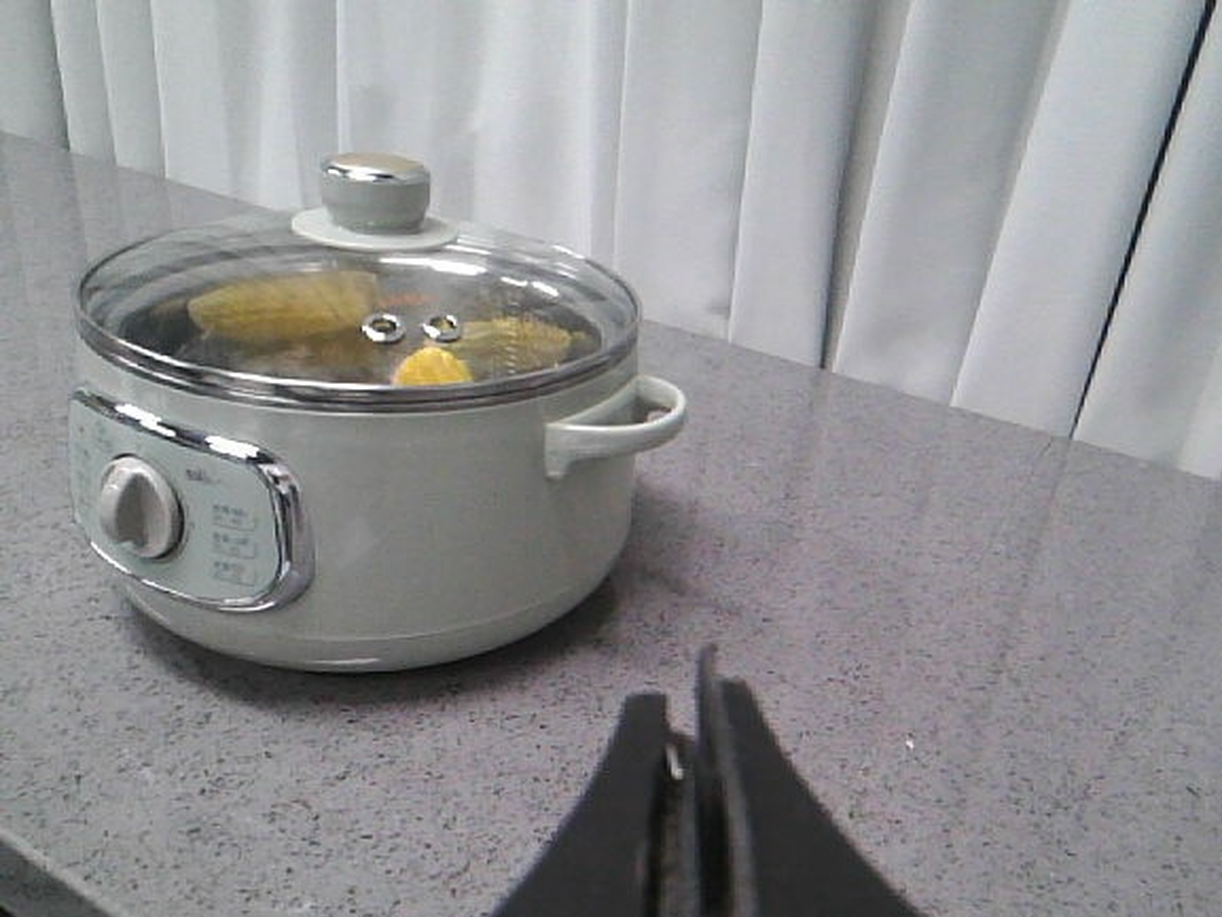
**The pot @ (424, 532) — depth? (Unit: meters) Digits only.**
0.399

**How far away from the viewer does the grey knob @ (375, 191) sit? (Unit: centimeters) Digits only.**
44.2

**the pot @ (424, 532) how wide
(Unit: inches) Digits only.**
9.9

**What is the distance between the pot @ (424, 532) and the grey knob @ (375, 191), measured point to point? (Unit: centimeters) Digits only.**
15.2

